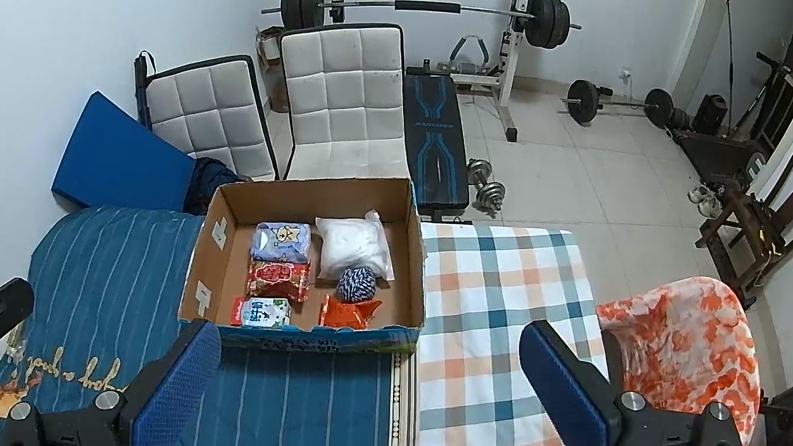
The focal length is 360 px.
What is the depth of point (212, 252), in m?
0.556
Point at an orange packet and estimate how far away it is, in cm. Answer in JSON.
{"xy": [351, 313], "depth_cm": 49.4}
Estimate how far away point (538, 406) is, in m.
0.434
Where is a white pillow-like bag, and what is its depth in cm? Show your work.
Position in the image: (353, 248)
Opposite edges: (321, 248), (388, 245)
Size in the image = sqrt((388 - 321)^2 + (248 - 245)^2) = 67 px
True size ≈ 10.7 cm
Depth = focal length * true size / size in the image = 360 * 10.7 / 67 = 57.5 cm
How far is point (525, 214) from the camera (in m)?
1.579
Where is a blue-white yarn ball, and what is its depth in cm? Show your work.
Position in the image: (356, 285)
Opposite edges: (335, 285), (376, 285)
Size in the image = 376 - 335 = 41 px
True size ≈ 6.1 cm
Depth = focal length * true size / size in the image = 360 * 6.1 / 41 = 53.6 cm
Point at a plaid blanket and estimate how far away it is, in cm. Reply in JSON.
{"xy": [494, 349], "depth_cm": 49.8}
